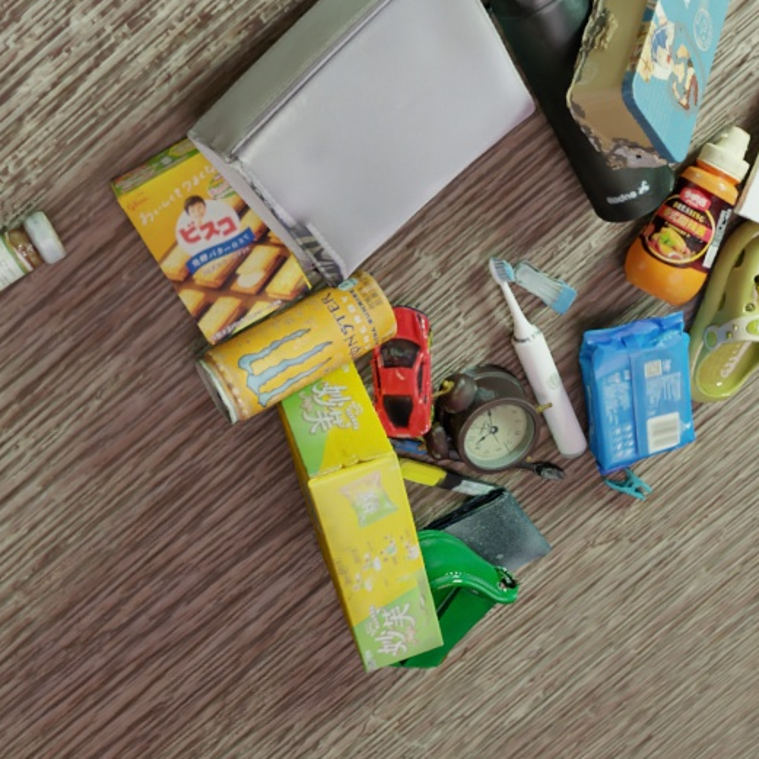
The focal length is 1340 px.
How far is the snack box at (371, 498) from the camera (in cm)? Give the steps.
Edges: (319, 380), (410, 658)
Actual size ≈ 23.3 cm
Size in pixels = √((410 − 319)² + (658 − 380)²) = 293 px
Depth = focal length × actual size / size in pixels = 1340 × 23.3 / 293 = 106.6 cm
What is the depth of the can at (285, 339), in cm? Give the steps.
Edges: (211, 395), (388, 300)
Actual size ≈ 15.1 cm
Size in pixels = √((388 − 211)² + (395 − 300)²) = 201 px
Depth = focal length × actual size / size in pixels = 1340 × 15.1 / 201 = 100.7 cm
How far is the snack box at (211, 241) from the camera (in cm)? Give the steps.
Edges: (157, 153), (263, 319)
Actual size ≈ 14.0 cm
Size in pixels = √((263 − 157)² + (319 − 153)²) = 197 px
Depth = focal length × actual size / size in pixels = 1340 × 14.0 / 197 = 95.2 cm
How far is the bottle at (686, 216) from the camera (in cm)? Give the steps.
Edges: (748, 134), (641, 290)
Actual size ≈ 15.5 cm
Size in pixels = √((748 − 641)² + (290 − 134)²) = 189 px
Depth = focal length × actual size / size in pixels = 1340 × 15.5 / 189 = 109.9 cm
